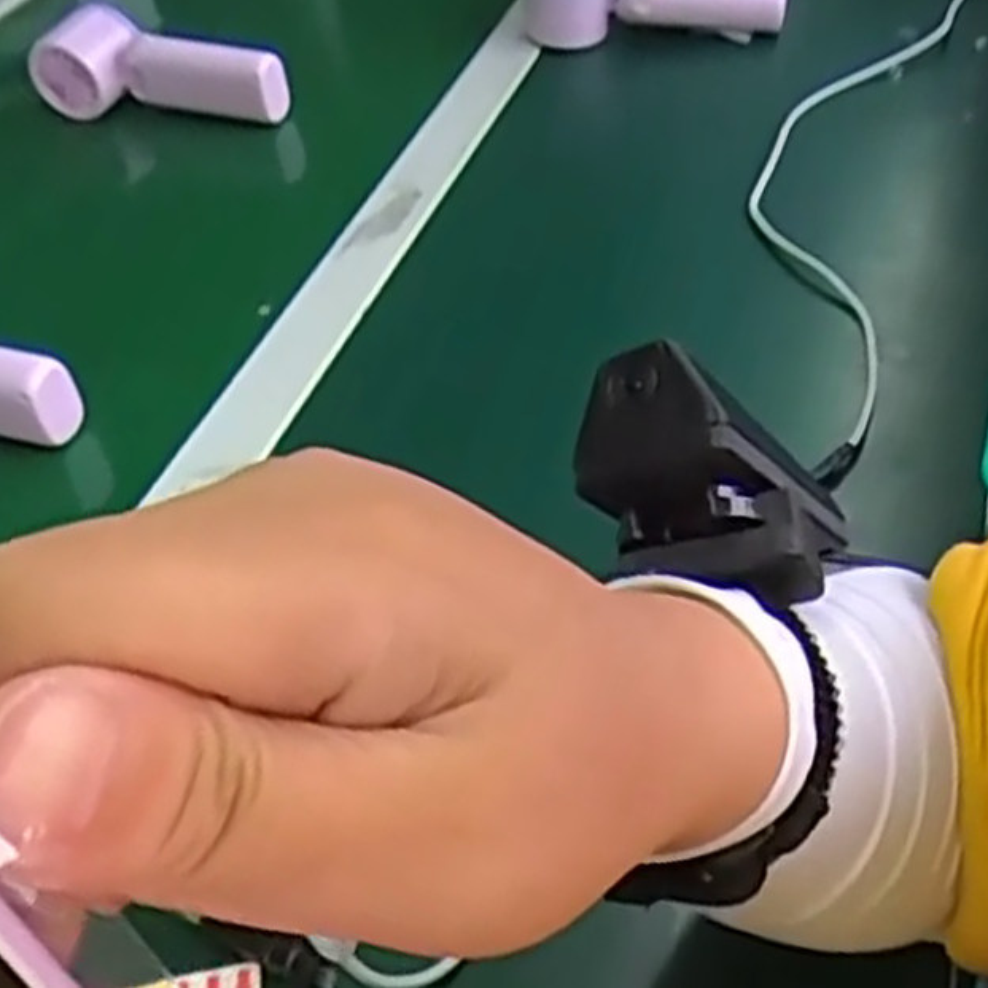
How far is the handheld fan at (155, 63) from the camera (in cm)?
79.5
